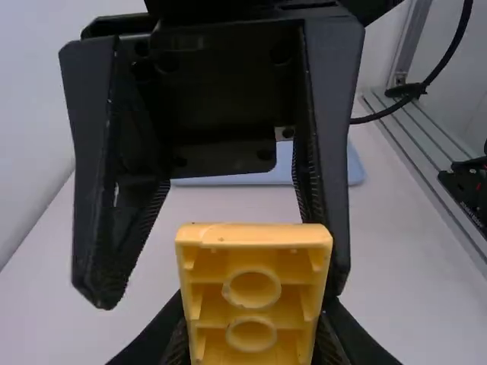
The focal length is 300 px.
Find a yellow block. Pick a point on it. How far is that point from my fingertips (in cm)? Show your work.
Where the fingertips would meet: at (251, 293), depth ≈ 9.5 cm
Yellow block: at (253, 292), depth ≈ 7.0 cm
Ahead = object depth - fingertip depth = 7.0 - 9.5 = -2.5 cm
Right of the fingertips ≈ 0.0 cm
Down from the fingertips ≈ -0.9 cm
Straight-line distance = √(ahead² + right² + down²) = √((-2.5)² + 0.0² + (-0.9)²) = 2.7 cm
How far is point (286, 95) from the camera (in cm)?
11.8
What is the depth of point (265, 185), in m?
0.555
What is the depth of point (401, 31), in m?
0.755
